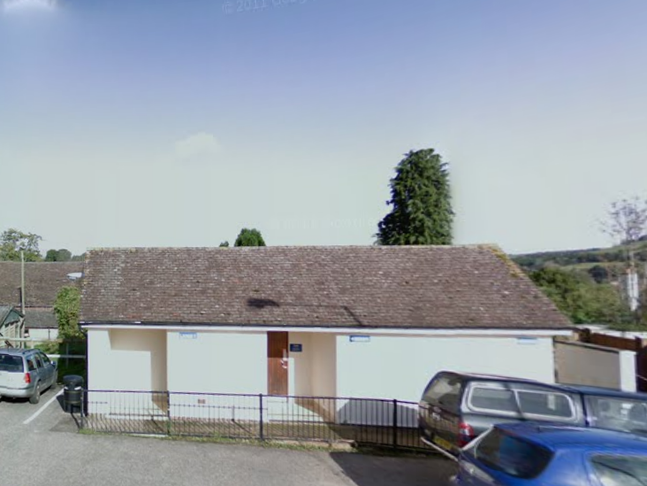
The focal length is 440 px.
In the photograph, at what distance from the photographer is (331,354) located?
11.9 meters

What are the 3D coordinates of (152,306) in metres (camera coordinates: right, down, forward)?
(-4.68, 1.74, 11.81)

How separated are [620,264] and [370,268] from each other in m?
25.2

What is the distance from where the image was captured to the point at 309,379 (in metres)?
12.9

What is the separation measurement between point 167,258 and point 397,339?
770 centimetres

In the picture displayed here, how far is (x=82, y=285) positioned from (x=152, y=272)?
1.98 m

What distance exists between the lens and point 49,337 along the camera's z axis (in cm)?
3070

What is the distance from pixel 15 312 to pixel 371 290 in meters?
24.7

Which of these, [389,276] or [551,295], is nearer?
[389,276]

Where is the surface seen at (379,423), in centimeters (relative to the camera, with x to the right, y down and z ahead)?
(138, 449, 1103)

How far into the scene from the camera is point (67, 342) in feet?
62.4

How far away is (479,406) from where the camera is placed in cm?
752

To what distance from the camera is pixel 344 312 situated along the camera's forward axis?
463 inches

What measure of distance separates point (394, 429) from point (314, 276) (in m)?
5.31

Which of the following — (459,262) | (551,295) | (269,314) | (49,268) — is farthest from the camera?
(49,268)

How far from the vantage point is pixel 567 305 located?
29.6 metres

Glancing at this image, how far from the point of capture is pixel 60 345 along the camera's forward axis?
18.9 m

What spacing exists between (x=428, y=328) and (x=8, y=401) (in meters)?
11.7

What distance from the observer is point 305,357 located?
1289cm

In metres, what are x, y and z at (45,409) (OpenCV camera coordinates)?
(-7.36, 4.40, 11.31)

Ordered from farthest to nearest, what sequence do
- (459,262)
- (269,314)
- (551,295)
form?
(551,295), (459,262), (269,314)

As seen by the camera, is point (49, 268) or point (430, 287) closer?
point (430, 287)

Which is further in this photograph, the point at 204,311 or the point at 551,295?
the point at 551,295
